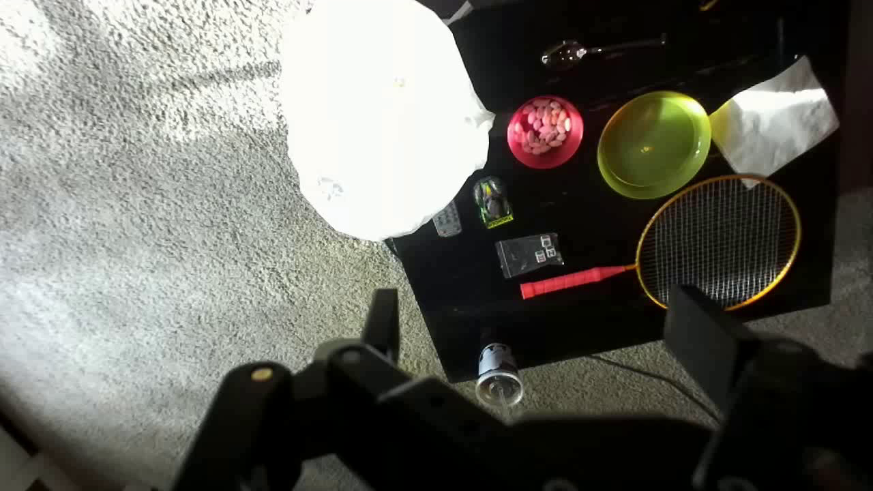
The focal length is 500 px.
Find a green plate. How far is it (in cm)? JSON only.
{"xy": [653, 147], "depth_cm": 84.5}
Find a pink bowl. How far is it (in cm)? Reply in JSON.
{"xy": [550, 159], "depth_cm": 84.3}
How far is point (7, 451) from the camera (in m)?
1.858
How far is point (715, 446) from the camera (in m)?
0.077
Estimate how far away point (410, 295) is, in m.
1.483
